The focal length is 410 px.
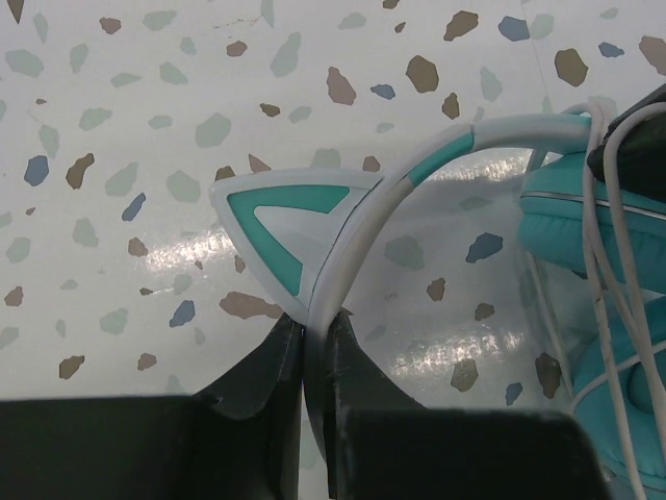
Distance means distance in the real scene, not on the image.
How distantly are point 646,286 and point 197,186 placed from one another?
0.18m

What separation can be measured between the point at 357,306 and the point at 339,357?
0.10m

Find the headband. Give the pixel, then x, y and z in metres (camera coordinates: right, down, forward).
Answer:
(436, 155), at (0.029, -0.029, 0.119)

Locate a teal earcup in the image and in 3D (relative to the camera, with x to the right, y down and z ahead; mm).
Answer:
(610, 245), at (80, -2, 118)

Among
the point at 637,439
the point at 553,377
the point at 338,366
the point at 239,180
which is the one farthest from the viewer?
the point at 553,377

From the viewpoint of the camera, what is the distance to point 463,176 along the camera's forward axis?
0.636 ft

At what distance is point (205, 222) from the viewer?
19.8 centimetres

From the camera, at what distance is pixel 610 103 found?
0.631ft

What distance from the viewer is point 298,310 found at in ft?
0.41

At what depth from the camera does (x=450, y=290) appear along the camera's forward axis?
0.19 m

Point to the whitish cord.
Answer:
(590,213)

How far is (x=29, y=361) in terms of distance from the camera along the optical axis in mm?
199

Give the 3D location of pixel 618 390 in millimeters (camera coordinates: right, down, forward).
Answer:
(106, 52, 152)

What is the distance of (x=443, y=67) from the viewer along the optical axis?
19.6cm

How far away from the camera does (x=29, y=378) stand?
19.8cm

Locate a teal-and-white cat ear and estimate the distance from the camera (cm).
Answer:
(287, 225), 12.3 cm

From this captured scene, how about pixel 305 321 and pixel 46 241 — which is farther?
pixel 46 241

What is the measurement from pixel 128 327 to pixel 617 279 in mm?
204

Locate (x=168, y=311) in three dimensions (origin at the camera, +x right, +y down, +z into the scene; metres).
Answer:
(-0.084, 0.029, 0.197)

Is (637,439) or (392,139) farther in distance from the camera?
(392,139)

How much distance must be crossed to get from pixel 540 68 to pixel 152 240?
0.678 ft
